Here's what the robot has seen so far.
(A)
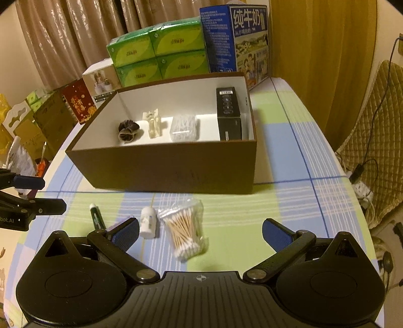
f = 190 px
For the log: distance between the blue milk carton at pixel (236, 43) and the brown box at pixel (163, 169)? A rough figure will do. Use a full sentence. The segment joining the blue milk carton at pixel (236, 43) and the brown box at pixel (163, 169) has a length of 373 millimeters.
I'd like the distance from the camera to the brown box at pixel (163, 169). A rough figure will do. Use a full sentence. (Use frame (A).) The distance between the lens and the brown box at pixel (163, 169) is 290 millimeters.
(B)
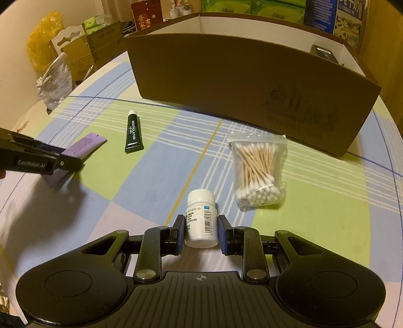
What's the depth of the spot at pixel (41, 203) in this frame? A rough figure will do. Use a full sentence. Relative to the camera, the spot at pixel (41, 203) sits at a depth of 195 millimeters.
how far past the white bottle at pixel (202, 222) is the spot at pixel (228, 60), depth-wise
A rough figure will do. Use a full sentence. Taking the white bottle at pixel (202, 222) as the reference, the spot at pixel (228, 60) is farther away by 54 millimeters.
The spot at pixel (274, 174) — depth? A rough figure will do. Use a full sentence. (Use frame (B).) The camera sees the spot at pixel (274, 174) at a depth of 174 millimeters.
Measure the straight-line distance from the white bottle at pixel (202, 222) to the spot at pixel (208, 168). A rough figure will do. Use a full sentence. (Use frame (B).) The distance from the white bottle at pixel (202, 222) to the spot at pixel (208, 168) is 91 millimeters.
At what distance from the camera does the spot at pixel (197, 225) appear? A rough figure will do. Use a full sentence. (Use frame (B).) The range from the camera to the spot at pixel (197, 225) is 129 millimeters.
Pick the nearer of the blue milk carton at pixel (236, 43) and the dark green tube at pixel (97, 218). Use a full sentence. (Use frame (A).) The blue milk carton at pixel (236, 43) and the dark green tube at pixel (97, 218) differ in depth, and the closer of them is the dark green tube.
